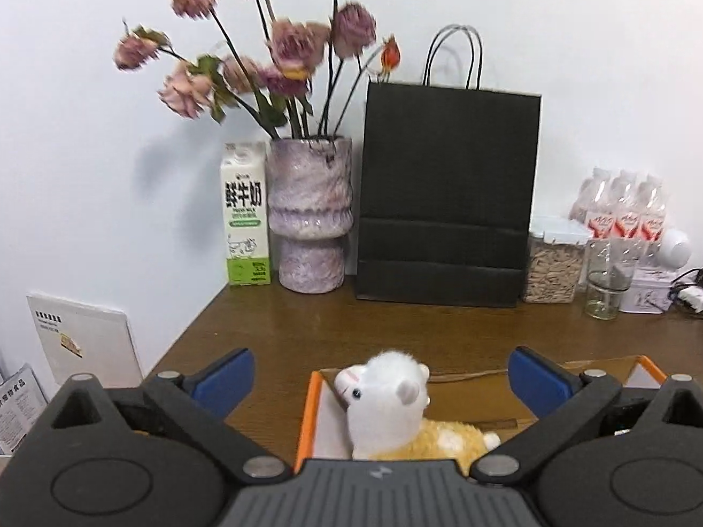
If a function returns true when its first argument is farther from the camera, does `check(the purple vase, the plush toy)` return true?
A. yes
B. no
A.
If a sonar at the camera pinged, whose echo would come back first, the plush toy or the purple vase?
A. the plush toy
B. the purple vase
A.
